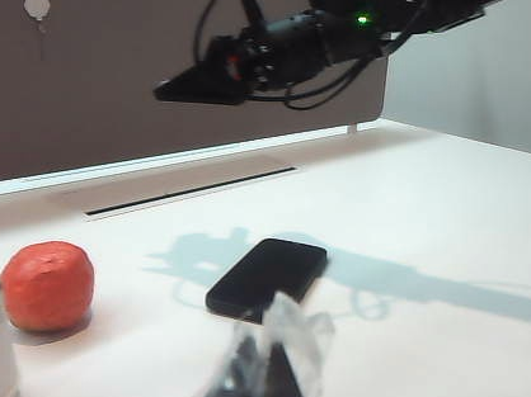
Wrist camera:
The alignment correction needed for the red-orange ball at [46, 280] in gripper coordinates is 203 millimeters to the left and 246 millimeters down.
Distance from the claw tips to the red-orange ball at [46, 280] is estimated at 417 millimeters.
